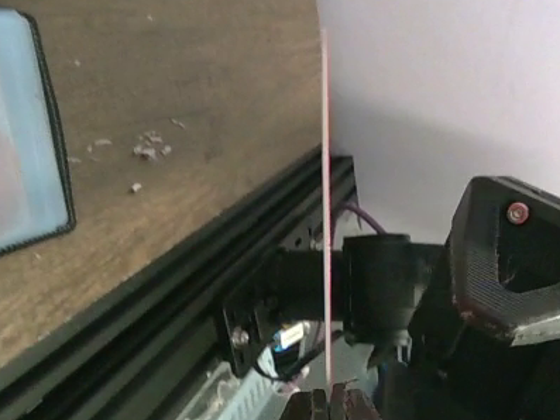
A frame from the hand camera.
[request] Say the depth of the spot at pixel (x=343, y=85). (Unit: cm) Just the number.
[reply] 72.2
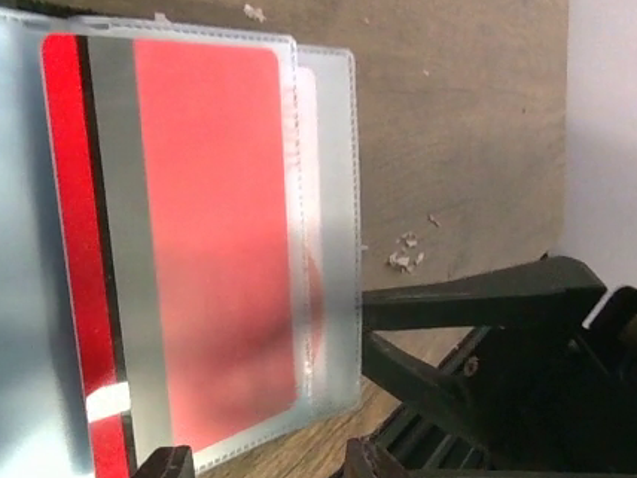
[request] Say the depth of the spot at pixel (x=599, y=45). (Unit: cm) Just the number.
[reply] 58.0
